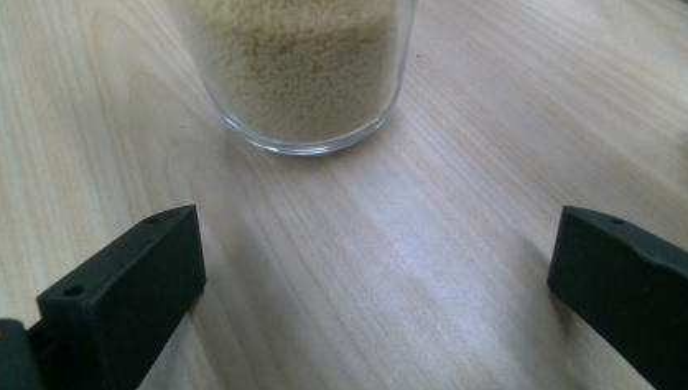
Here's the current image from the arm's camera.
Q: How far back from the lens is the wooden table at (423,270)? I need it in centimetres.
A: 9.3
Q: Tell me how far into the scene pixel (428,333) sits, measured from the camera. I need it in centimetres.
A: 8.6
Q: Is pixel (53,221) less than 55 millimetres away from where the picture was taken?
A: No
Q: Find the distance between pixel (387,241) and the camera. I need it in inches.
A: 3.8
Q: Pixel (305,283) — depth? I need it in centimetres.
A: 9.1
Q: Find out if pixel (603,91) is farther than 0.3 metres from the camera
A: No
